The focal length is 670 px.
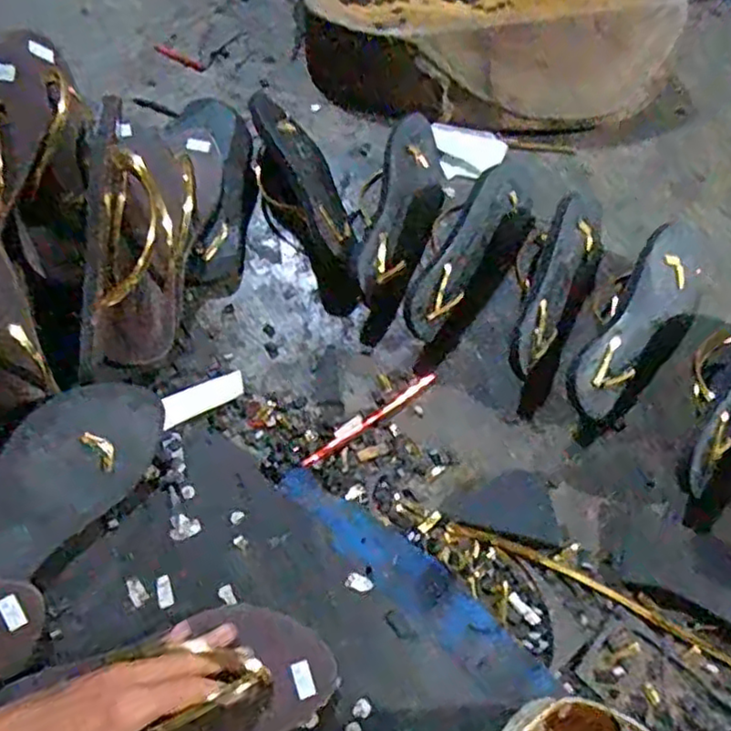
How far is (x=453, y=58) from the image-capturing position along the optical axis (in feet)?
2.676

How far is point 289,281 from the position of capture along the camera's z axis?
711mm

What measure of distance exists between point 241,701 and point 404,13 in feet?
2.534

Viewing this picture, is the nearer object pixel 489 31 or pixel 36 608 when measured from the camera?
pixel 36 608

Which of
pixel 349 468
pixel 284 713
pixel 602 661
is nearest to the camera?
pixel 284 713

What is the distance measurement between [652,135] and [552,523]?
54.5cm

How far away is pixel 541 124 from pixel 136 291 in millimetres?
533

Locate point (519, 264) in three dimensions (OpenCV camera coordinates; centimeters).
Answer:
(16.6, -10.9, 71.9)

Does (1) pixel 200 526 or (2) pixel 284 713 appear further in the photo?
(1) pixel 200 526

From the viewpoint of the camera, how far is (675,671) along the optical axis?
535 mm

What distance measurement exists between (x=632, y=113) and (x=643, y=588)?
60.0cm

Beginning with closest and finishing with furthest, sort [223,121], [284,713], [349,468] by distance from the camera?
1. [284,713]
2. [349,468]
3. [223,121]

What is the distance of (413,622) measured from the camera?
52.9 centimetres

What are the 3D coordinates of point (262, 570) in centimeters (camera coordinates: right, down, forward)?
(-8.5, 16.8, 54.5)

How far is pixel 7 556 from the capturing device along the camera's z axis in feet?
1.655

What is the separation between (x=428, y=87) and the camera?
83.2cm

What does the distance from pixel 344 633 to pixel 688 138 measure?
74.3 cm

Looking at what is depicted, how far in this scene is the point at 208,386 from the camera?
0.631m

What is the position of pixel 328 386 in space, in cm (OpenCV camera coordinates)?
(-3.6, 2.1, 65.6)

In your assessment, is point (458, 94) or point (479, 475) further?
point (458, 94)

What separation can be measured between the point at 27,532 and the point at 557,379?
489 millimetres

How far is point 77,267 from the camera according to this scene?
57.7cm

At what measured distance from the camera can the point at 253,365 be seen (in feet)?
2.173
